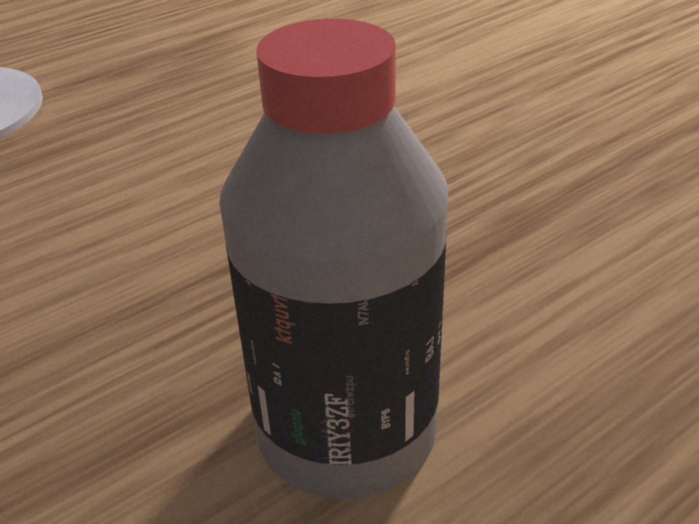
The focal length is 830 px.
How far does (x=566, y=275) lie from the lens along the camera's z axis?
0.307 metres

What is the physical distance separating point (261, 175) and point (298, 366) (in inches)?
1.92

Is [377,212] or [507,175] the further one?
[507,175]

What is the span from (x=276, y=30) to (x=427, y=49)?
0.960 feet

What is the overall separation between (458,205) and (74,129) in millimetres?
194

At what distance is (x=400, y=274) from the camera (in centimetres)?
18.9

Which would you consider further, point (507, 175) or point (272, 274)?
point (507, 175)

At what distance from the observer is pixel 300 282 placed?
0.186 meters

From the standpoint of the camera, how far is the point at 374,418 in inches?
8.44

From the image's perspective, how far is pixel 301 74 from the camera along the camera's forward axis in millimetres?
169

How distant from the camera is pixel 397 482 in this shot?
23.6 cm

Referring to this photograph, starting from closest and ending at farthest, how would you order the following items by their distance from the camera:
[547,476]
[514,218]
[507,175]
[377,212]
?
[377,212] → [547,476] → [514,218] → [507,175]

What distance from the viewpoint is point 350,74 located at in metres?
0.169

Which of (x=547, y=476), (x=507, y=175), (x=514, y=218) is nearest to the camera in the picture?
(x=547, y=476)

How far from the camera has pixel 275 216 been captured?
0.600 ft

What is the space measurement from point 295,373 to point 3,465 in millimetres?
103

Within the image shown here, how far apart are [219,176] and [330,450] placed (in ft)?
0.589

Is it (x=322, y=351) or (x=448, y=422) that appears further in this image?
(x=448, y=422)

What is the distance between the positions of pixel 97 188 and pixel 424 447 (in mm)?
201

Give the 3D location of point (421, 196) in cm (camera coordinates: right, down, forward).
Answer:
(1.6, -1.5, 18.8)

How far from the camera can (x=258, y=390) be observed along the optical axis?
0.222 m

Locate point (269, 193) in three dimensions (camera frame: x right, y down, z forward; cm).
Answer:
(-1.8, -1.5, 18.3)

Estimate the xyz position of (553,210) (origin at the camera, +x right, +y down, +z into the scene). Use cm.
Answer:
(8.3, -2.1, 33.9)
